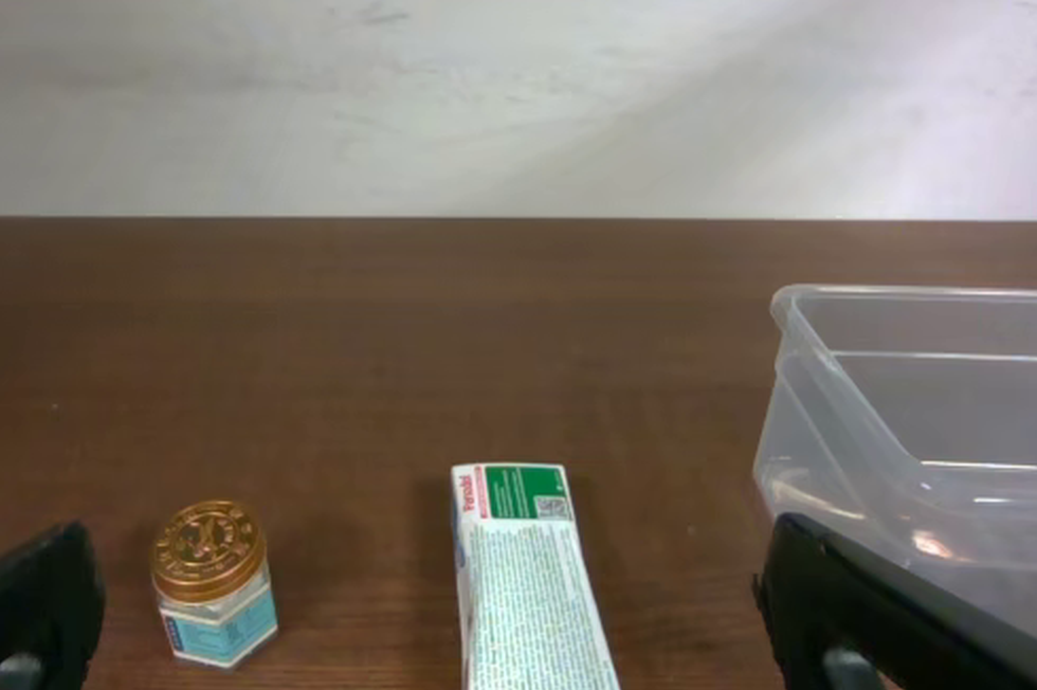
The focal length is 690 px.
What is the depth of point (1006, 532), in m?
0.213
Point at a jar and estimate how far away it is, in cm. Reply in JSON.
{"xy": [212, 578], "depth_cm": 23.7}
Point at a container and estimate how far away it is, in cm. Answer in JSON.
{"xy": [936, 439], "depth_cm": 34.5}
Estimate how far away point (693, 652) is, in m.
0.265
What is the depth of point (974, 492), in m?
0.209
